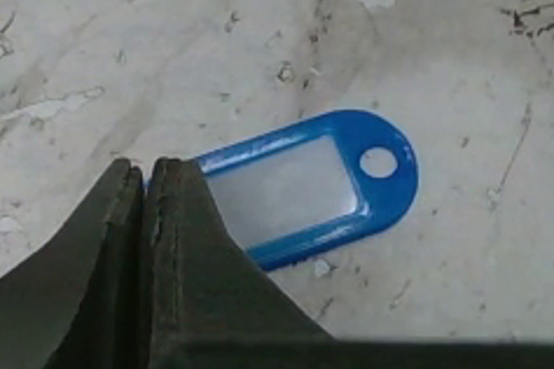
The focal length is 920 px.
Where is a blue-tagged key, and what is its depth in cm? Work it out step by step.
Pixel: (314, 185)
Endpoints: (294, 123), (335, 245)
Size in the image = sqrt((335 - 294)^2 + (245 - 123)^2) = 129 px
Physical size: about 2.2 cm
Depth = focal length * physical size / size in the image = 920 * 2.2 / 129 = 15.7 cm
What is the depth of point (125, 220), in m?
0.11
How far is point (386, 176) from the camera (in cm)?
15.1
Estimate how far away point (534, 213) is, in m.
0.15
